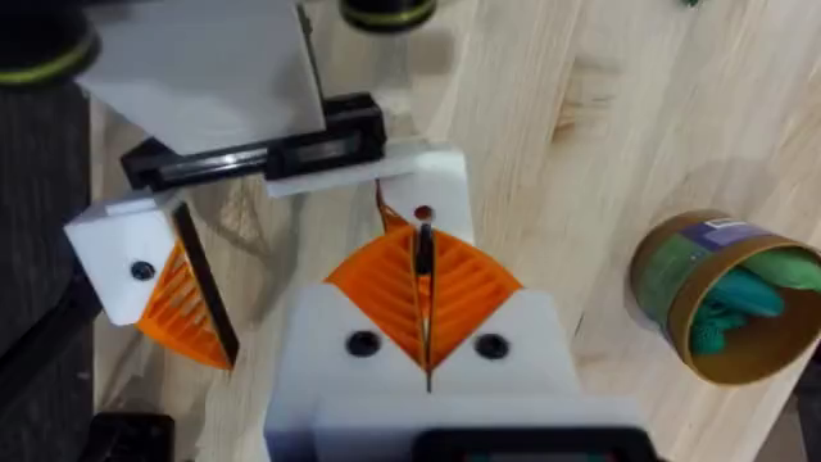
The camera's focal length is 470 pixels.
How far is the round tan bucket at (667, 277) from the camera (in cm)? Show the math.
Actual size ≈ 13.7 cm
Edge pixels: (696, 374), (753, 225)
Size in pixels = √((753 − 696)² + (374 − 225)²) = 160 px
Distance from the camera = focal length × actual size ÷ size in pixels = 470 × 13.7 ÷ 160 = 40.2 cm
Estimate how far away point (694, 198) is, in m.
0.453
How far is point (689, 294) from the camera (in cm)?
37.8
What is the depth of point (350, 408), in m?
0.099
